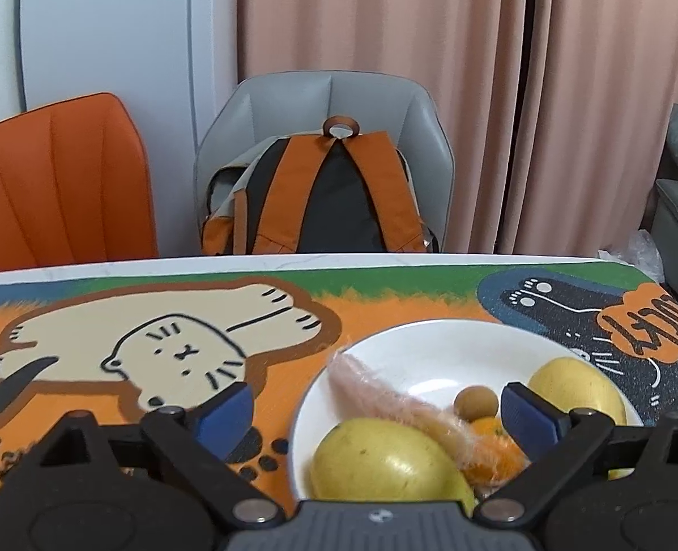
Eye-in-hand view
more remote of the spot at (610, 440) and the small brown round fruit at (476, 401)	small brown round fruit at (476, 401)
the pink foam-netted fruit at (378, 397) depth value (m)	0.217
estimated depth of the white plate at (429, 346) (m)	0.277
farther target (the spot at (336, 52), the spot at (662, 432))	spot at (336, 52)
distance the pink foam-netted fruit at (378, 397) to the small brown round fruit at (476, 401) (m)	0.066
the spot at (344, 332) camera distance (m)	0.342
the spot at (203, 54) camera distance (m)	0.840
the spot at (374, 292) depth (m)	0.390
